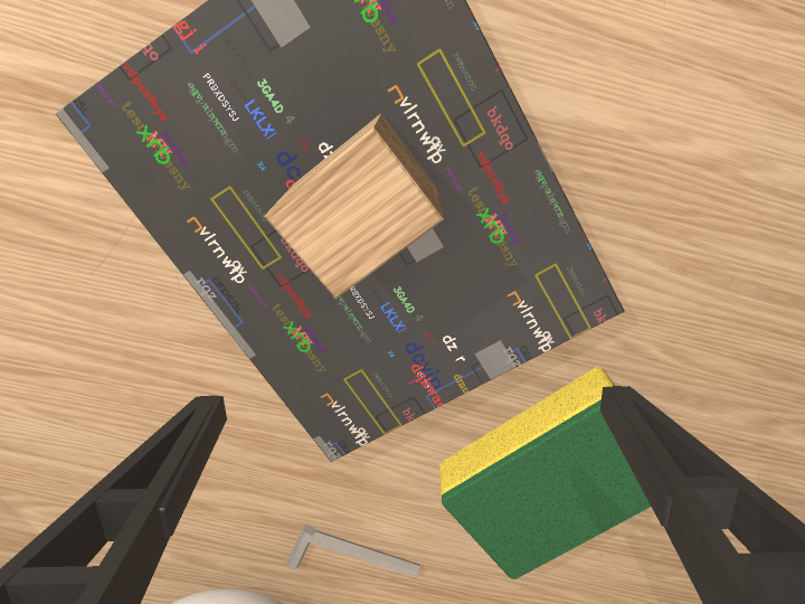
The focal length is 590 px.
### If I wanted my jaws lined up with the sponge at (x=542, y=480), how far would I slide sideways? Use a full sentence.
The arm's lateral step to align the jaws with the sponge at (x=542, y=480) is 7.2 centimetres to the right.

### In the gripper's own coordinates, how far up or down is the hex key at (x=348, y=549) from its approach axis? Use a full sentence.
Viewed through the wrist-mounted camera, the hex key at (x=348, y=549) is displaced vertically from the gripper's boresight by 22.5 centimetres down.

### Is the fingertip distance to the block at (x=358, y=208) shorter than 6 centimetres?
no

